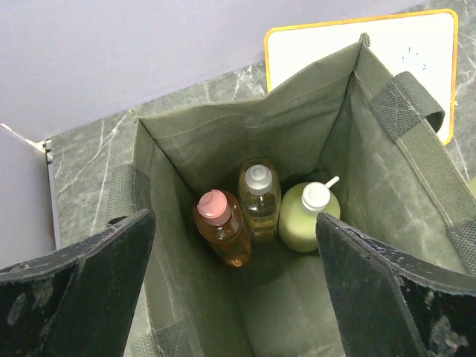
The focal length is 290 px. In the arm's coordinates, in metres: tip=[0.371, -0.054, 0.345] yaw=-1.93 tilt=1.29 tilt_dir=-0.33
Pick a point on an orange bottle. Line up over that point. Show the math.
Orange bottle: pixel (219, 217)
Where the gripper would land: (260, 279)
Gap right in the image ≈ -0.034 m
Gap up in the image ≈ 0.042 m
Image right, in the arm's axes = (cos(yaw), sin(yaw)) = (cos(-1.93), sin(-1.93)) = (-0.352, -0.936)
Image up, in the arm's axes = (-sin(yaw), cos(yaw)) = (0.936, -0.352)
Move = gap right × image right + gap up × image up = -0.034 × (-0.352, -0.936) + 0.042 × (0.936, -0.352) = (0.051, 0.017) m
Goal = tip + move = (0.371, -0.054) + (0.051, 0.017) = (0.422, -0.037) m
Length of the move = √(0.051² + 0.017²) = 0.054 m
Lined up before the move (within 0.02 m)? 0.054 ≥ 0.02, so no
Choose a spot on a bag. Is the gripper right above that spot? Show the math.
Bag: pixel (352, 122)
Where the gripper would land: (260, 279)
Gap right in the image ≈ 0.102 m
Gap up in the image ≈ 0.128 m
Image right, in the arm's axes = (cos(yaw), sin(yaw)) = (cos(-1.93), sin(-1.93)) = (-0.352, -0.936)
Image up, in the arm's axes = (-sin(yaw), cos(yaw)) = (0.936, -0.352)
Move = gap right × image right + gap up × image up = 0.102 × (-0.352, -0.936) + 0.128 × (0.936, -0.352) = (0.084, -0.141) m
Goal = tip + move = (0.371, -0.054) + (0.084, -0.141) = (0.455, -0.195) m
Length of the move = √(0.084² + (-0.141)²) = 0.164 m
Lined up (within 0.02 m)? 0.164 ≥ 0.02, so no
